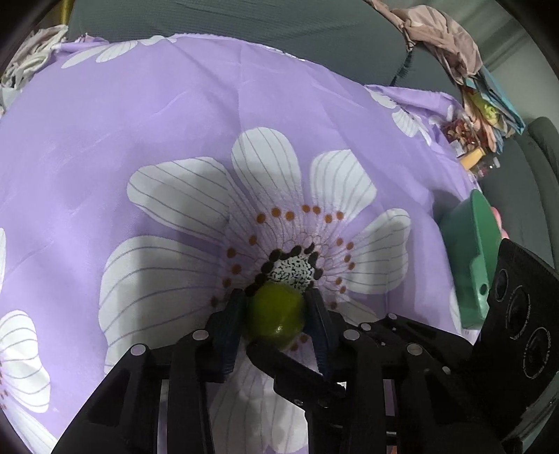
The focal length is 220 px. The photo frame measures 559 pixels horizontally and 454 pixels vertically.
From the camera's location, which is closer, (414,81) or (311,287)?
(311,287)

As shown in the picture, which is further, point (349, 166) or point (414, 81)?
point (414, 81)

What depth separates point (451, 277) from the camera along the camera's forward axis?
0.589 feet

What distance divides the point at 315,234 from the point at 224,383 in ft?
0.35

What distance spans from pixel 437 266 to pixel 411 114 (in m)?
0.43

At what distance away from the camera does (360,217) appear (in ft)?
0.49

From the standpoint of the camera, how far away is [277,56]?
0.25 metres

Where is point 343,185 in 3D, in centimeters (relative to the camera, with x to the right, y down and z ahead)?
(5.1, -4.2, 15.8)

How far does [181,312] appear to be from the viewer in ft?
0.32

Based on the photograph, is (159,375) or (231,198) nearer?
(159,375)

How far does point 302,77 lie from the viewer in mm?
242

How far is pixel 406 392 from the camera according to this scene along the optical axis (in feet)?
0.16

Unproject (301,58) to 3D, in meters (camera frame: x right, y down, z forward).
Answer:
(0.045, -0.360, 0.315)

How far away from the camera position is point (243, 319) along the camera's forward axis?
0.11 m

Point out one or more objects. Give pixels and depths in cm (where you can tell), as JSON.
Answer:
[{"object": "purple flowered cloth", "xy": [157, 115], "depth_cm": 13.9}, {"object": "green fruit", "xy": [274, 316], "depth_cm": 10.5}, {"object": "green bowl", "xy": [469, 258]}]

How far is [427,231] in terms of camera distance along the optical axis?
0.19 m

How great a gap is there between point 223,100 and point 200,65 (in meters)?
0.09

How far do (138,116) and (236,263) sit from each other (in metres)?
0.15
